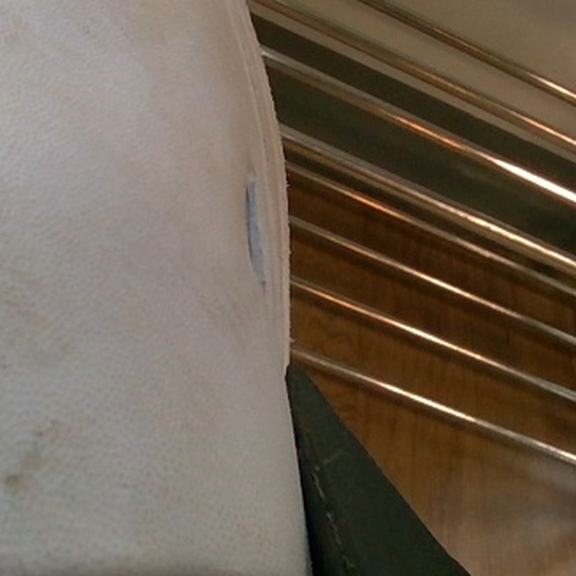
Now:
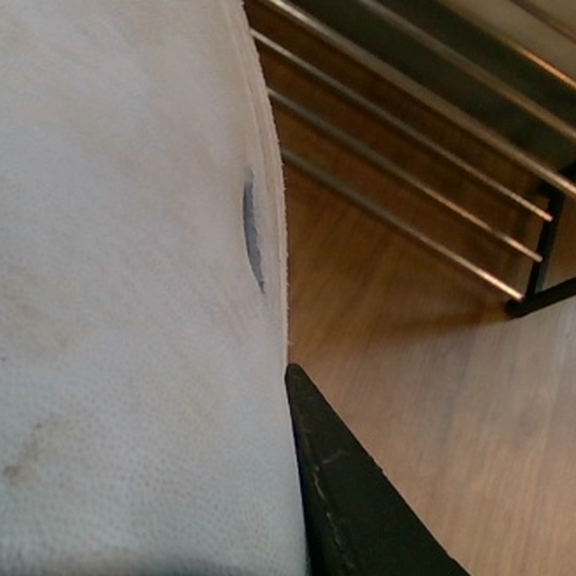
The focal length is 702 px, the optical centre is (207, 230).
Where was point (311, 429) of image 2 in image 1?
on the gripper
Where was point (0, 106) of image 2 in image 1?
moved
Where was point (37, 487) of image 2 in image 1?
moved
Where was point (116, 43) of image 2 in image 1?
moved
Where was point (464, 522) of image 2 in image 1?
out of view
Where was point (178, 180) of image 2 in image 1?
moved
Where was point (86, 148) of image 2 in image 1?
moved
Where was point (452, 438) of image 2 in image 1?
out of view
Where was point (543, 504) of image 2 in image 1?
out of view
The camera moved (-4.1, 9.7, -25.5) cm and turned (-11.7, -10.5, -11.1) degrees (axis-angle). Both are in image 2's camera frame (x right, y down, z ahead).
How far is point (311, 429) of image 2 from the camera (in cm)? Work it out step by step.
Match in image 1: it moves with the camera, so can't triangulate
Depth by eye ≈ 7.7 cm
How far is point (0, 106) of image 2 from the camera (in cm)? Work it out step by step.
Match in image 1: it moved, so can't triangulate
Depth by eye ≈ 6.4 cm
